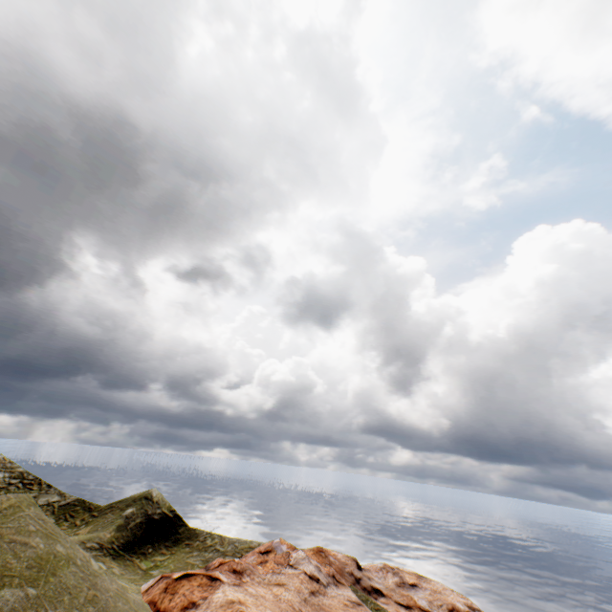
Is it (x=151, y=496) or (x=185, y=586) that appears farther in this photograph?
(x=151, y=496)

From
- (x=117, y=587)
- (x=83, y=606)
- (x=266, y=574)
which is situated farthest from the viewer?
(x=266, y=574)

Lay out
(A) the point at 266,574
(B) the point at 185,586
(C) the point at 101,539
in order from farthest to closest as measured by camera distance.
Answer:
(C) the point at 101,539 > (A) the point at 266,574 > (B) the point at 185,586

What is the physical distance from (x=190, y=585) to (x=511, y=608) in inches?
3130

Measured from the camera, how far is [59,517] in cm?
3047

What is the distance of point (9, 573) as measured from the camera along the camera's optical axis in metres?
11.6

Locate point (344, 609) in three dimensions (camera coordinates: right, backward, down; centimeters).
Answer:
(271, -2144, 2127)

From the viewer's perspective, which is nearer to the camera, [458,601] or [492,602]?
[458,601]

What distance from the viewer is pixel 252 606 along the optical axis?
16.4 m

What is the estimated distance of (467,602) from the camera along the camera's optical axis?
109 ft

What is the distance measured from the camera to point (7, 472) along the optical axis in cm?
3381

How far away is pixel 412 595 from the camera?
31453 millimetres

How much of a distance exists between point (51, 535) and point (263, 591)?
41.5ft

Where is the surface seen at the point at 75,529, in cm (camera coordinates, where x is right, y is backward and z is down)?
(-2218, -2939, 2145)

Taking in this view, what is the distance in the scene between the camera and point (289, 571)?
2255 cm

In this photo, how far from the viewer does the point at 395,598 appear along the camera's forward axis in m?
29.9

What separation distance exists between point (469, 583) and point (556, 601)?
17572 millimetres

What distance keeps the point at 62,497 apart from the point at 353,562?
103ft

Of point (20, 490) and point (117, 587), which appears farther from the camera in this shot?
point (20, 490)

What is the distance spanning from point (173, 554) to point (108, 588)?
51.9 ft

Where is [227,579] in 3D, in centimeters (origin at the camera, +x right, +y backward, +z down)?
(-487, -1891, 1687)

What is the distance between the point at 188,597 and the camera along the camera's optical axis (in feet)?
55.3

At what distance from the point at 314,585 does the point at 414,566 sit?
7730cm
